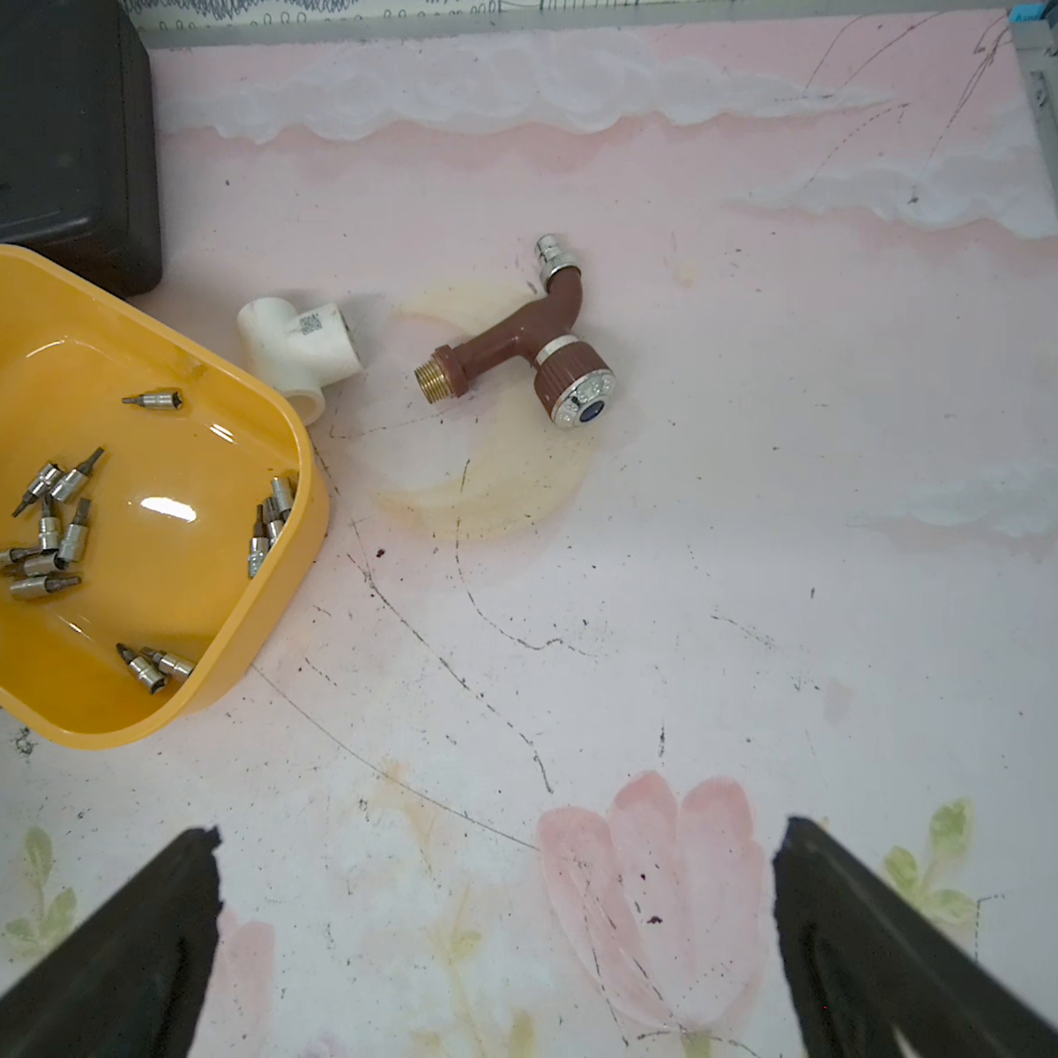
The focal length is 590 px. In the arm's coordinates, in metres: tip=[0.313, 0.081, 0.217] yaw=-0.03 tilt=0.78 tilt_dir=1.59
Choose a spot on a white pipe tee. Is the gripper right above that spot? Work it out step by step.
White pipe tee: at (302, 353)
Spot straight below the gripper: (510, 770)
Error right in the picture: about -0.109 m
Error up in the picture: about 0.191 m
Picture right, in the arm's axes = (cos(yaw), sin(yaw)) = (cos(-0.03), sin(-0.03)) = (1.000, -0.030)
Picture up, in the arm's axes = (-sin(yaw), cos(yaw)) = (0.030, 1.000)
Move = error right * picture right + error up * picture up = -0.109 * (1.000, -0.030) + 0.191 * (0.030, 1.000) = (-0.103, 0.194) m
Target = tip + move = (0.313, 0.081) + (-0.103, 0.194) = (0.210, 0.275) m
Length of the move = sqrt((-0.103)^2 + 0.194^2) = 0.220 m
Lined up (within 0.02 m)? 0.220 >= 0.02, so no
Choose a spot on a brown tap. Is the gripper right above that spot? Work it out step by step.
Brown tap: at (523, 344)
Spot straight below the gripper: (510, 770)
Error right in the picture: about 0.007 m
Error up in the picture: about 0.202 m
Picture right, in the arm's axes = (cos(yaw), sin(yaw)) = (cos(-0.03), sin(-0.03)) = (1.000, -0.030)
Picture up, in the arm's axes = (-sin(yaw), cos(yaw)) = (0.030, 1.000)
Move = error right * picture right + error up * picture up = 0.007 * (1.000, -0.030) + 0.202 * (0.030, 1.000) = (0.013, 0.202) m
Target = tip + move = (0.313, 0.081) + (0.013, 0.202) = (0.326, 0.283) m
Length of the move = sqrt(0.013^2 + 0.202^2) = 0.202 m
Lined up (within 0.02 m)? 0.202 >= 0.02, so no
